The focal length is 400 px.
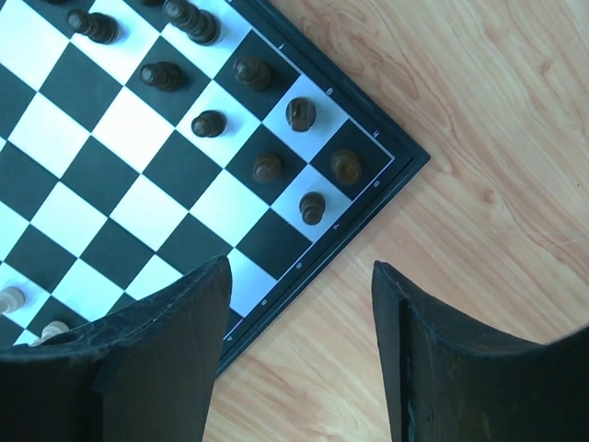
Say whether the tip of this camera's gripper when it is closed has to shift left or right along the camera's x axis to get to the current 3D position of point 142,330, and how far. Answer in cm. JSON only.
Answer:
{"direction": "left", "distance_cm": 3.3}

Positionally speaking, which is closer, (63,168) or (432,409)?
(432,409)

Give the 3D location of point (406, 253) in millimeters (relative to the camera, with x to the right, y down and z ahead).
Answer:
(77, 22, 268)

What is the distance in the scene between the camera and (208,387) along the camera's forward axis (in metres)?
0.121

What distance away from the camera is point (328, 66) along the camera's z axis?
215 mm

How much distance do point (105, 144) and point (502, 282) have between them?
27.4 centimetres

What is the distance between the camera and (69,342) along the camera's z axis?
7.3 centimetres

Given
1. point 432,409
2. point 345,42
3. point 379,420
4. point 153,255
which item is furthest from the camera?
point 379,420

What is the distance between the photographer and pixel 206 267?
0.427 ft

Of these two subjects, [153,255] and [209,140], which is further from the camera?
[153,255]

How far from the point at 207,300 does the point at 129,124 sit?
15.5cm

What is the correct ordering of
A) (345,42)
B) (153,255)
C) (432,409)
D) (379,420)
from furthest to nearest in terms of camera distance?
(379,420), (153,255), (345,42), (432,409)

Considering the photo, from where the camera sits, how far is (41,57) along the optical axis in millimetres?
224

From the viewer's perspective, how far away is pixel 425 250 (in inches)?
10.49

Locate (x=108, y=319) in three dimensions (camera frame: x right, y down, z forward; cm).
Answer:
(-4.1, 2.2, 9.0)

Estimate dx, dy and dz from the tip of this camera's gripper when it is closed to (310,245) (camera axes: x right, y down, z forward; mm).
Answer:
(8, -2, 99)

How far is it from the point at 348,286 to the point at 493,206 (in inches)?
4.40

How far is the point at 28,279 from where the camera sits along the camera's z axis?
267mm

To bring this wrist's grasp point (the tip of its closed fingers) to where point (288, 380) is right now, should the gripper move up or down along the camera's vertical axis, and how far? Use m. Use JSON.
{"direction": "down", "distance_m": 0.106}

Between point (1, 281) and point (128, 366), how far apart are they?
0.845ft

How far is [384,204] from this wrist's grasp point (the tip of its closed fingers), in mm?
105

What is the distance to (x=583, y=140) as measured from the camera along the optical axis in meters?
0.237

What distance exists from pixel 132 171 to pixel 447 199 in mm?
198

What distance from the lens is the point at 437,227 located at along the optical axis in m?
0.261

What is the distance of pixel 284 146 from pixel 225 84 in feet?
0.157

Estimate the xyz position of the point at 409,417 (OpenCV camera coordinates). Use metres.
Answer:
(0.025, 0.043, 0.086)

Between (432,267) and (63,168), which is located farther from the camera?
(432,267)
